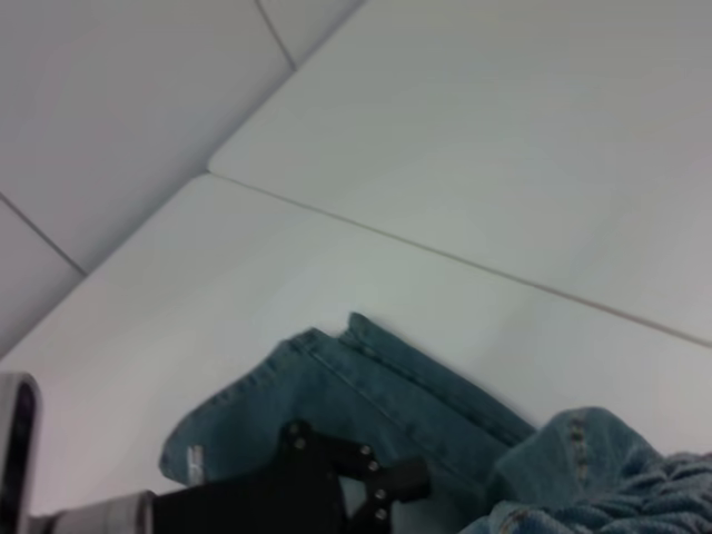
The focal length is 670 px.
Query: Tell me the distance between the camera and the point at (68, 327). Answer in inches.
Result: 29.7 in.
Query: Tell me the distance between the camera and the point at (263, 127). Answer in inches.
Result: 34.2 in.
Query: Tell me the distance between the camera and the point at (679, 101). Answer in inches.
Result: 23.1 in.
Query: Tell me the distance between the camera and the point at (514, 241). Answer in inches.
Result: 22.0 in.
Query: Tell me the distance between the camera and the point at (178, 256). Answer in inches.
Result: 29.8 in.
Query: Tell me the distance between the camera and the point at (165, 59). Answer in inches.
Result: 31.7 in.
